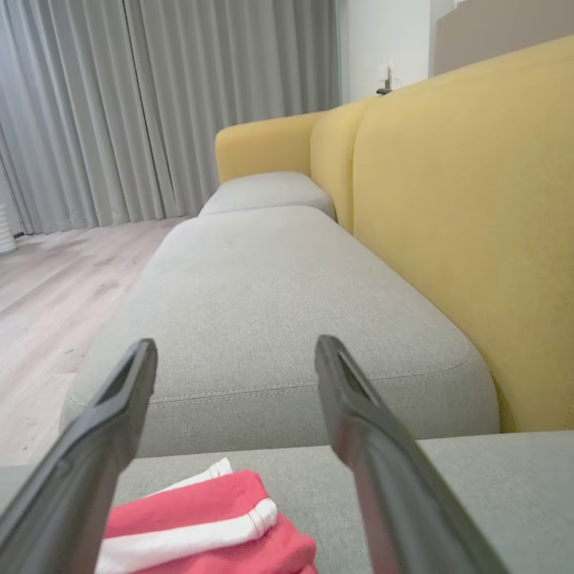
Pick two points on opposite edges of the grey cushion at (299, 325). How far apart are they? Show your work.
Physical size ≈ 51.5 cm
Endpoints: (95, 339), (444, 316)
Size in pixels = sqrt((444 - 95)^2 + (339 - 316)^2) = 350 px
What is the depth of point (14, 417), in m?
1.047
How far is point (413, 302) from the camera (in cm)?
58.1
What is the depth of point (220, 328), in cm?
55.4
